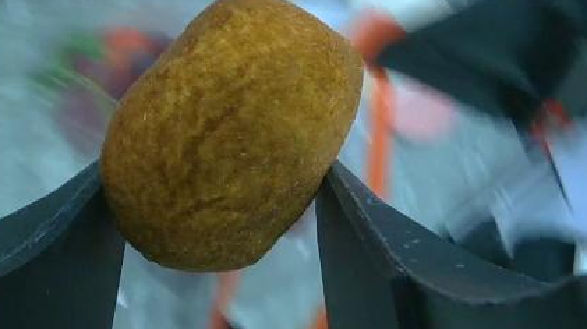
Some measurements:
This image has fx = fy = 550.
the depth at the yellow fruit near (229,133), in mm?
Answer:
106 millimeters or so.
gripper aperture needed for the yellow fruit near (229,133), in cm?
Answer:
Approximately 6.4 centimeters.
